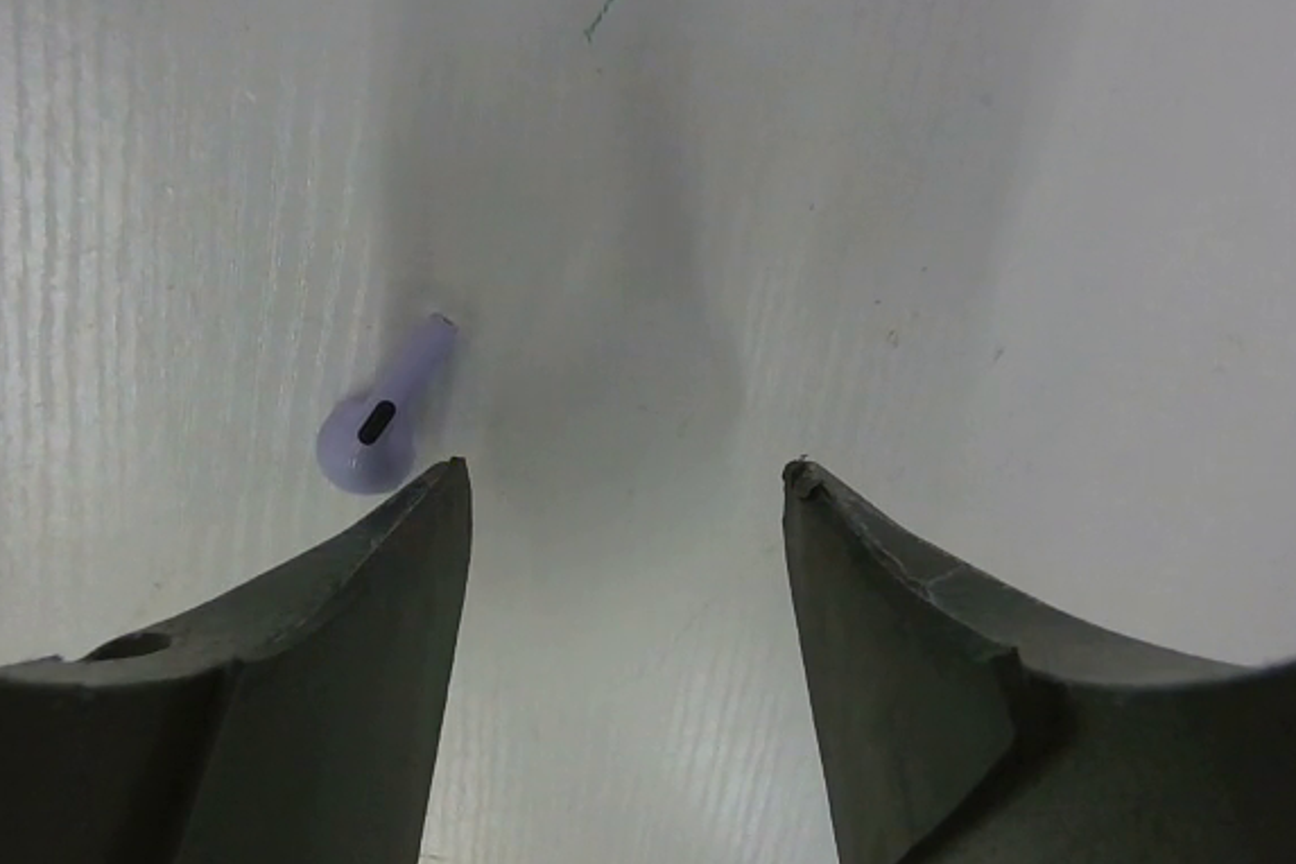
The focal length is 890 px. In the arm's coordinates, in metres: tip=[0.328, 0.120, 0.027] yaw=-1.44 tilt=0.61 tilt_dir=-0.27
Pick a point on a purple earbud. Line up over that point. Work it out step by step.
Purple earbud: at (385, 426)
Where the gripper would land: (602, 437)
Gap right in the image ≈ -0.039 m
Gap up in the image ≈ 0.011 m
Image right, in the arm's axes = (cos(yaw), sin(yaw)) = (cos(-1.44), sin(-1.44)) = (0.130, -0.991)
Image up, in the arm's axes = (-sin(yaw), cos(yaw)) = (0.991, 0.130)
Move = gap right × image right + gap up × image up = -0.039 × (0.130, -0.991) + 0.011 × (0.991, 0.130) = (0.006, 0.040) m
Goal = tip + move = (0.328, 0.120) + (0.006, 0.040) = (0.334, 0.160) m
Distance to move = √(0.006² + 0.040²) = 0.040 m
Lined up already (within 0.02 m)? 0.040 ≥ 0.02, so no
